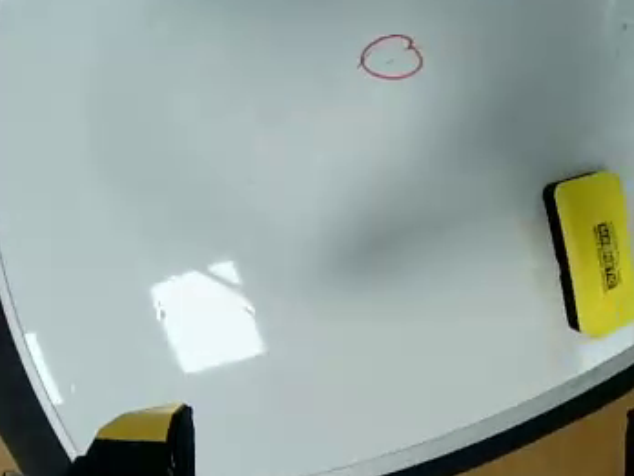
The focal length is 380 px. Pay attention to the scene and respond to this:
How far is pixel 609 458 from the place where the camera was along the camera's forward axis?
1010mm

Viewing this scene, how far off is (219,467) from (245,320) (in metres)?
0.122

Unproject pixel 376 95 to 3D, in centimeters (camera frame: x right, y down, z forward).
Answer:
(3.3, -8.8, 22.4)

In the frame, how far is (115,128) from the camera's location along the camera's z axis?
23.5cm

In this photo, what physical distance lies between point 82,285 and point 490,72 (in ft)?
1.048

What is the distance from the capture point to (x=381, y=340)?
0.762 ft

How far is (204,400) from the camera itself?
242 mm

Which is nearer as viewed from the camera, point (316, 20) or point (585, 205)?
point (585, 205)

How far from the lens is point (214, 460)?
245 millimetres

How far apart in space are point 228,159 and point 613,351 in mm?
312

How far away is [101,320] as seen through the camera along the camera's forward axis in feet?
0.798

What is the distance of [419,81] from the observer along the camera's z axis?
222mm

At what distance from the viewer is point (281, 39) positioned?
0.739 feet

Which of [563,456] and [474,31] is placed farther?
[563,456]

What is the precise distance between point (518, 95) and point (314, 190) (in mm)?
149

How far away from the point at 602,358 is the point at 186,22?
394 mm

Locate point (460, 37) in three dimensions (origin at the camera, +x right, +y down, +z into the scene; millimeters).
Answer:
(88, -135, 218)

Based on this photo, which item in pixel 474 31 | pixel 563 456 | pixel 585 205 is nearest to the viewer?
pixel 585 205

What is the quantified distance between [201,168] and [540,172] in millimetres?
219

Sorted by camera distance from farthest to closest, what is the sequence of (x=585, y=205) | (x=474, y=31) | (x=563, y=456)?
(x=563, y=456) > (x=474, y=31) > (x=585, y=205)

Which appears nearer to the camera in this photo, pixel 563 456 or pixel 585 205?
pixel 585 205

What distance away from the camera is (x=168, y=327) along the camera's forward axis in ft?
0.788

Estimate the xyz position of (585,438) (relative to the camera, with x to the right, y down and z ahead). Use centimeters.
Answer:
(94.2, 75.6, 101.2)
